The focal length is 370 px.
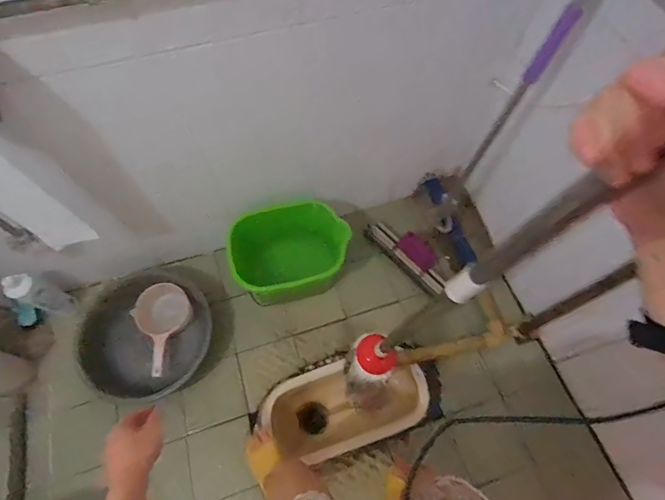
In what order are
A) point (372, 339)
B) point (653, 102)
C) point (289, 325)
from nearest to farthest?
point (653, 102) → point (372, 339) → point (289, 325)

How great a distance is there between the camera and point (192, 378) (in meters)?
1.20

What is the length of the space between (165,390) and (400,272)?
0.85 meters

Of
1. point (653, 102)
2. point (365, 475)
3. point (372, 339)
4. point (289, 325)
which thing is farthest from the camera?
point (289, 325)

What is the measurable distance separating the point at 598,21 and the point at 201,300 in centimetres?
123.8

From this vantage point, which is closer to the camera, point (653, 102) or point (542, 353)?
point (653, 102)

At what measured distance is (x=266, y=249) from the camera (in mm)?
1140

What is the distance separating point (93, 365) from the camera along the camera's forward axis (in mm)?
1137

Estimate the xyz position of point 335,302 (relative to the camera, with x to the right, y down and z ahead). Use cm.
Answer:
(1.1, 17.6, 125.3)

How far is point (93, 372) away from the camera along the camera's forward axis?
1.13m

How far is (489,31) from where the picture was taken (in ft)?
3.08

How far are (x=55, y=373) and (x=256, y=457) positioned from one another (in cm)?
70.7

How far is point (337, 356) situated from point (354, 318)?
0.14m

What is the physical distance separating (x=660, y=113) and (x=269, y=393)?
1.22 m

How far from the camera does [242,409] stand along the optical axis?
3.911 feet

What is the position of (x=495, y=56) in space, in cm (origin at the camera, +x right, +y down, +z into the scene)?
(42.5, -50.1, 96.7)

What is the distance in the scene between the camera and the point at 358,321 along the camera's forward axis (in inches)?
48.71

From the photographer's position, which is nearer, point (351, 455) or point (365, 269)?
point (351, 455)

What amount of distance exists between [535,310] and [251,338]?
0.94 metres

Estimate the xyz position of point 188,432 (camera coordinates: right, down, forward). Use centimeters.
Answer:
(-44.3, 56.2, 114.6)

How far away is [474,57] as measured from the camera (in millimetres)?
1012

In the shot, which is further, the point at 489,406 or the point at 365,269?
the point at 365,269

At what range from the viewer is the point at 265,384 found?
121.6cm
